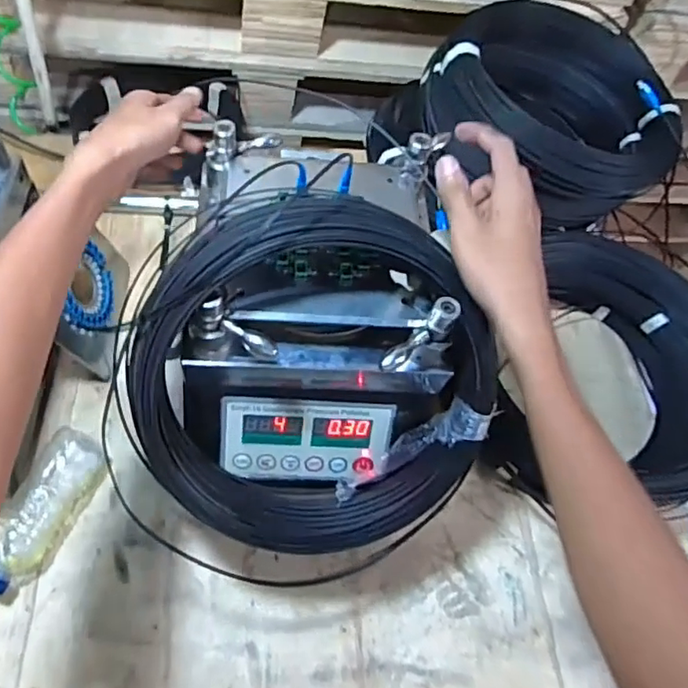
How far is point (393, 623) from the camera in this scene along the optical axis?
23.96 inches

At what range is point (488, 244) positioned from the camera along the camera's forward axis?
416 millimetres

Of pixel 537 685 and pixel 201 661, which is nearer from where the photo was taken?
pixel 201 661

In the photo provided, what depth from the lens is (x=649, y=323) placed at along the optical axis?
752 mm

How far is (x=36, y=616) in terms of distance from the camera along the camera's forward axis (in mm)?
543

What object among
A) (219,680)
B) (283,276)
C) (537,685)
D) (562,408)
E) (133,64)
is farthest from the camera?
(133,64)

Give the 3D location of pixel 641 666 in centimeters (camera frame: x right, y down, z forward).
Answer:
(18.1, 19.9, 39.4)

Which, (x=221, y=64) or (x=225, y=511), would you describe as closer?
(x=225, y=511)

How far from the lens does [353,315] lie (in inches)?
17.82

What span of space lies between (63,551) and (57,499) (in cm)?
5.5

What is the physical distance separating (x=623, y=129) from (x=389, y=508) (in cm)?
63.7

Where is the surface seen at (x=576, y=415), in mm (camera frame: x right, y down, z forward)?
(148, 45, 398)

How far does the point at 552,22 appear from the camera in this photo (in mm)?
815

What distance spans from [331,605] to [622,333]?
519mm

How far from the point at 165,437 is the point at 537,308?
0.30 meters

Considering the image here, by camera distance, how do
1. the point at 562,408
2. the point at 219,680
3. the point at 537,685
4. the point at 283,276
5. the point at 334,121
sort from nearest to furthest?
the point at 562,408 < the point at 283,276 < the point at 219,680 < the point at 537,685 < the point at 334,121

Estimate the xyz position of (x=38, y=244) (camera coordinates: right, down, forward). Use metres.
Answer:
(-0.186, -0.061, 0.323)

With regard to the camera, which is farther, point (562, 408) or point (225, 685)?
point (225, 685)

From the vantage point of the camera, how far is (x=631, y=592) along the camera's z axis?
15.34 inches

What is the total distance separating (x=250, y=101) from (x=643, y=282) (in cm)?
64.4

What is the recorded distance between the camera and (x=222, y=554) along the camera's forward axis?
59.9cm

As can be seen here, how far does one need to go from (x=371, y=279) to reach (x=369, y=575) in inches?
13.24

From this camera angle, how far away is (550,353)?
39.9 centimetres
